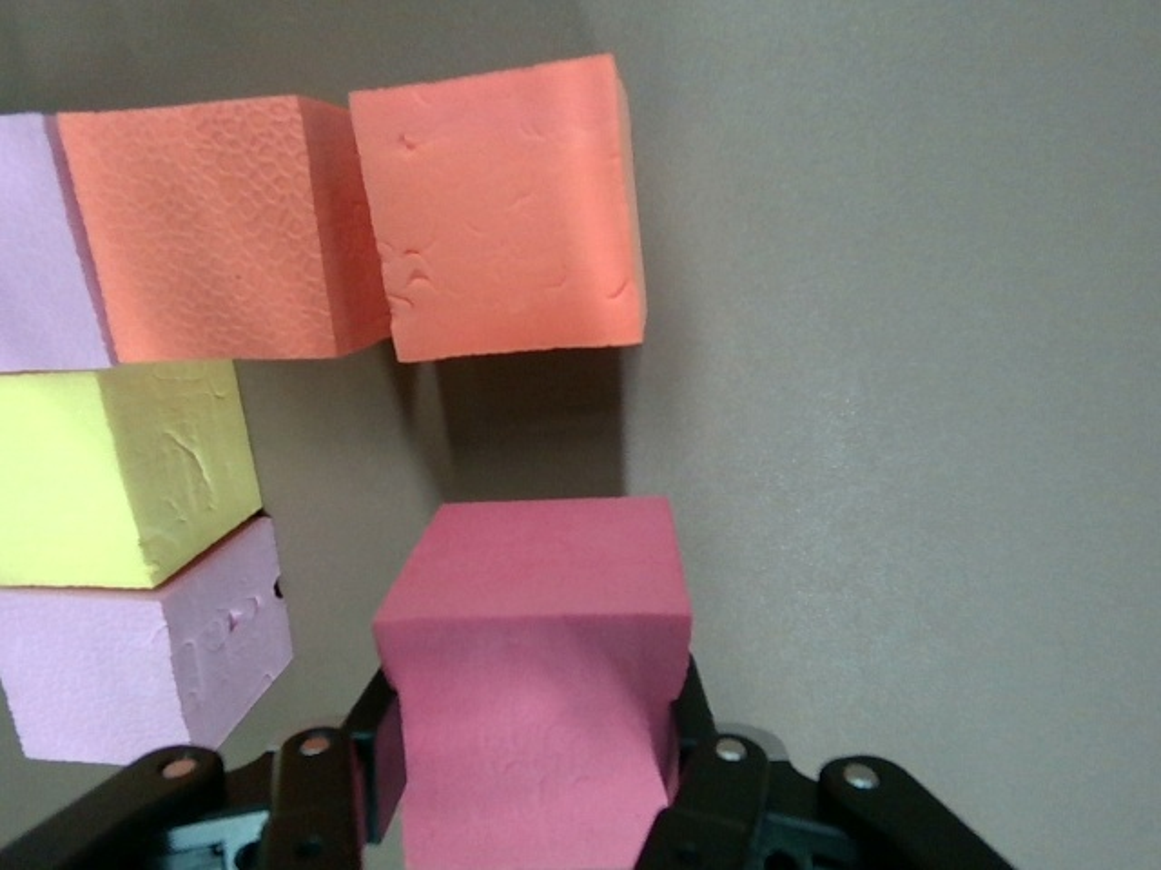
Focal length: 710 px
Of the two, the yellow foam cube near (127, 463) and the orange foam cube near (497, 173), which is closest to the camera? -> The orange foam cube.
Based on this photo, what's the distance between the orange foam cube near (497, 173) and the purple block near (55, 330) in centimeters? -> Roughly 11.9 centimetres.
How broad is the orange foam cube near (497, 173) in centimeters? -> Roughly 6.0 centimetres.
